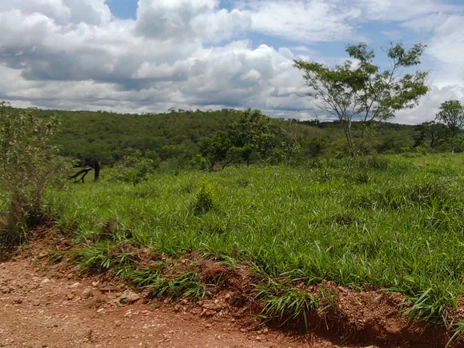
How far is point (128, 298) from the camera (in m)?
3.787
